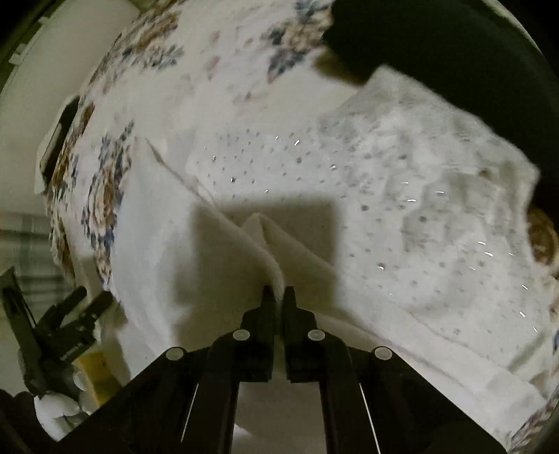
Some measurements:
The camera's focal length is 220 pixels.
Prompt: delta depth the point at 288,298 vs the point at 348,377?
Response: ~0.046m

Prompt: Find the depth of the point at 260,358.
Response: ~0.064m

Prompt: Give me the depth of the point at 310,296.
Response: ~0.109m

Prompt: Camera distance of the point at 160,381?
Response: ~0.049m

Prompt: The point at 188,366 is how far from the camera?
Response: ~0.061m

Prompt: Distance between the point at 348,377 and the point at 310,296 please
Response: ~0.058m

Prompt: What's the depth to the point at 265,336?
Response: ~0.072m

